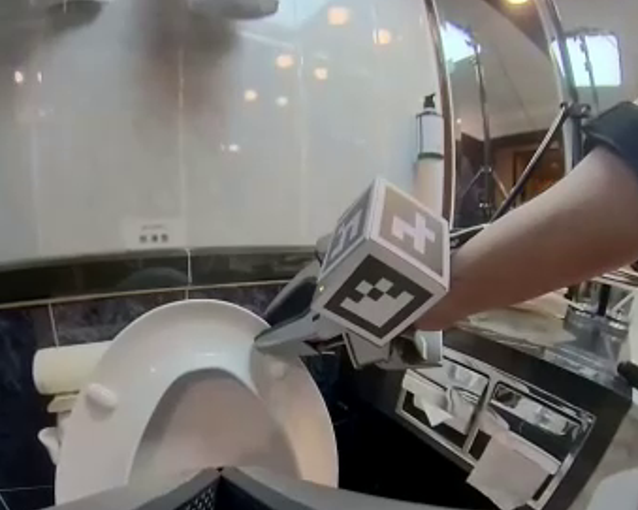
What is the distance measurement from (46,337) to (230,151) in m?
0.45

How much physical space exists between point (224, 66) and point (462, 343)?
1.963 feet

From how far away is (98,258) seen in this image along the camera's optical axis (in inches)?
13.83

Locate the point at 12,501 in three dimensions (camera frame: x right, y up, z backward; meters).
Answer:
(-0.600, -0.497, -0.206)

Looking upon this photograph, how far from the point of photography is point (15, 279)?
269 mm

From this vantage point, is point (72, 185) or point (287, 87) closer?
point (72, 185)

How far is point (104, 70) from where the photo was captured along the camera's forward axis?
343 mm

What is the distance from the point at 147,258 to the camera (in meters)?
0.40

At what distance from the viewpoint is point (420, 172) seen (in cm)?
78.8

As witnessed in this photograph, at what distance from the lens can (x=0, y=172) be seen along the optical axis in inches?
10.00

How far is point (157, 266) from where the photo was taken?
409 millimetres

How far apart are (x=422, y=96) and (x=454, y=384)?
2.322 ft

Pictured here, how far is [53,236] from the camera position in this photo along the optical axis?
0.31 metres

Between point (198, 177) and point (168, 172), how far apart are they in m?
0.05

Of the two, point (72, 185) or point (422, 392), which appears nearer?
point (72, 185)

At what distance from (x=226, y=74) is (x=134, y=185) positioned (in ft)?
0.84

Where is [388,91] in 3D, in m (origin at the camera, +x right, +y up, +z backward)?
(0.183, 0.394, -0.705)

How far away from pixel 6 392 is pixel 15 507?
1.068 ft

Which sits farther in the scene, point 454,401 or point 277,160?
point 277,160

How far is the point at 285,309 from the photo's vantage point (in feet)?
1.02

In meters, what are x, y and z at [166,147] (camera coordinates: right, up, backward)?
(-0.228, 0.184, -0.413)
